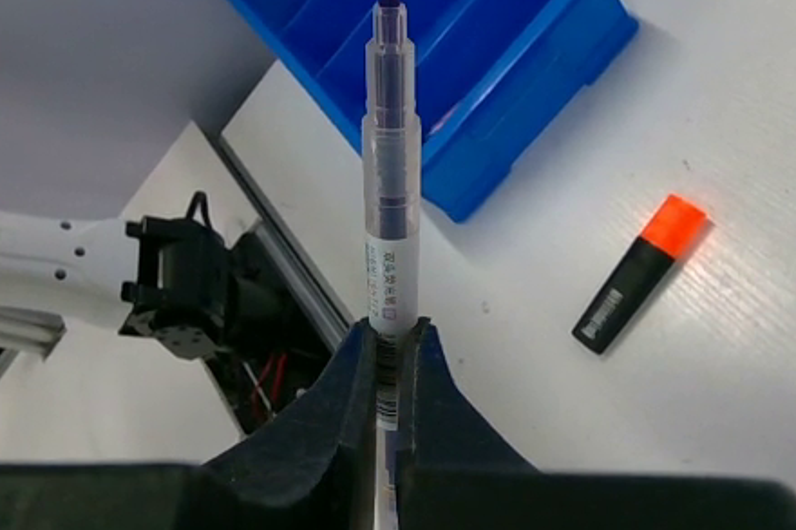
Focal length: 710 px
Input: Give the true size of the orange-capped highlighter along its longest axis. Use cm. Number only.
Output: 10.5
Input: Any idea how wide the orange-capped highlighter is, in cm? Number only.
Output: 2.5
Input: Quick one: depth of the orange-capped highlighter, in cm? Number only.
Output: 41.8
